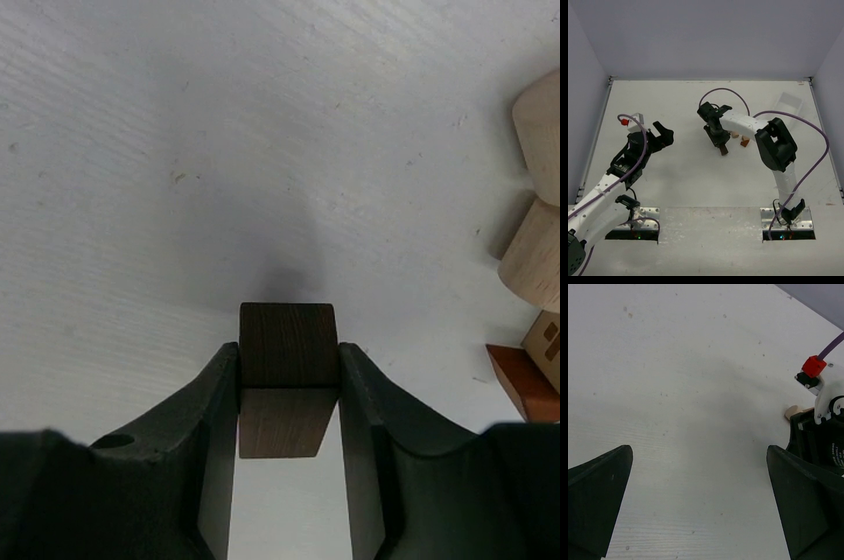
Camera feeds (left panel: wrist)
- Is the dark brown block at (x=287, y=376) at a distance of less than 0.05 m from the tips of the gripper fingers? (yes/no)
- Yes.
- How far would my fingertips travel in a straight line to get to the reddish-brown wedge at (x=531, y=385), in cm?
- Approx. 10.0 cm.
